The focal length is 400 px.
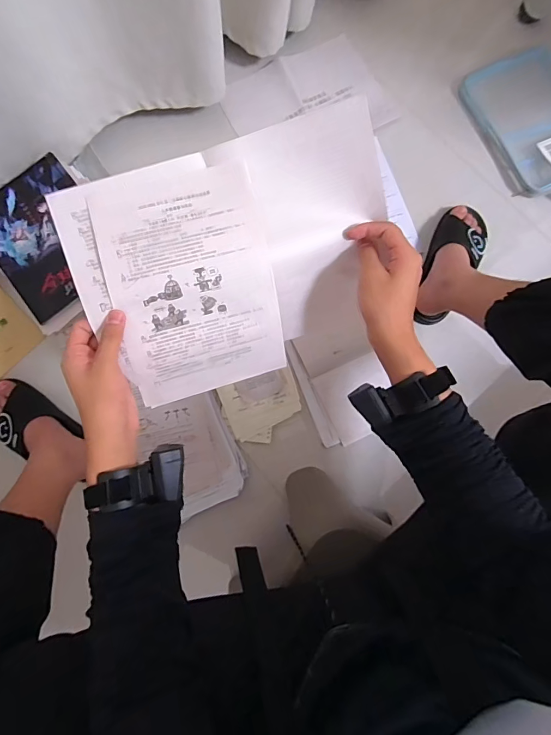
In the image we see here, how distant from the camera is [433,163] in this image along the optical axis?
2.987ft

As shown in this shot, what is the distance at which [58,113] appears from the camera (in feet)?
2.189

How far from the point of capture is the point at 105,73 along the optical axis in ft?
2.108

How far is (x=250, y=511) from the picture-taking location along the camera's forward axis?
791 mm

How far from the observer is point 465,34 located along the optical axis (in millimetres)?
1159

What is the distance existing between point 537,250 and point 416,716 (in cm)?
90.3

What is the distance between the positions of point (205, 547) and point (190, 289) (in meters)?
0.520

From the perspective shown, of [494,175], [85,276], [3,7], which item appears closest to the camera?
[85,276]

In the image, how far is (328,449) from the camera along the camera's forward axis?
82.8 centimetres

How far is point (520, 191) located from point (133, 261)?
87.4 centimetres

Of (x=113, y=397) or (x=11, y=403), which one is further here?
(x=11, y=403)

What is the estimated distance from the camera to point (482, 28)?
3.822 feet

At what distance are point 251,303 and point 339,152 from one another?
0.191m

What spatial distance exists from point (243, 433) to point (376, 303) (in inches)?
18.07

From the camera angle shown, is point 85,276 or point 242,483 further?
point 242,483

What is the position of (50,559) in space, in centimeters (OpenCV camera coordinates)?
(-30.6, 25.5, 55.8)

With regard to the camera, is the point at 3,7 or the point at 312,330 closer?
the point at 3,7

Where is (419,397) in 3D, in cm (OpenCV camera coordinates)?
(14.3, 2.7, 42.3)

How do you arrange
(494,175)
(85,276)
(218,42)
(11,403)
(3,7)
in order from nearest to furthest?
(85,276) → (3,7) → (218,42) → (11,403) → (494,175)

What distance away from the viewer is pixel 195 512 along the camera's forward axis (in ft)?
2.488

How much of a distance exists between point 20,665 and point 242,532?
1.295 feet

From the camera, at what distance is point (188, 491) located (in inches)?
29.99

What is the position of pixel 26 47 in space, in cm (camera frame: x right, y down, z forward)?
(-38.6, -49.4, 53.4)
